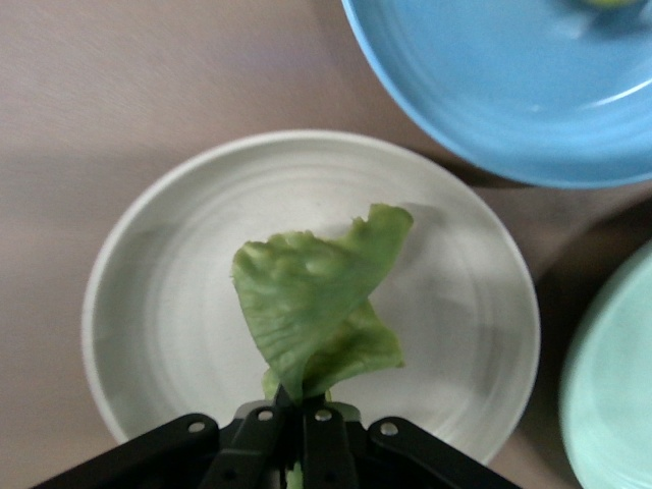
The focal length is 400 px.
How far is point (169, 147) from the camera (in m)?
0.173
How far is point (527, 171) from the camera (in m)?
0.152
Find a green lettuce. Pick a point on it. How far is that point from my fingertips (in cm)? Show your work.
Where the fingertips would meet: at (304, 398), depth ≈ 16.4 cm
Green lettuce: at (304, 285), depth ≈ 13.4 cm
Ahead = object depth − fingertip depth = 13.4 − 16.4 = -3.0 cm
Right of the fingertips ≈ 0.2 cm
Down from the fingertips ≈ -5.0 cm
Total distance = √(ahead² + right² + down²) = √((-3.0)² + 0.2² + (-5.0)²) = 5.8 cm
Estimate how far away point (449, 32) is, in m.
0.151
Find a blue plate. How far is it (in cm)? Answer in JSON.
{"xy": [533, 89], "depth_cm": 15.7}
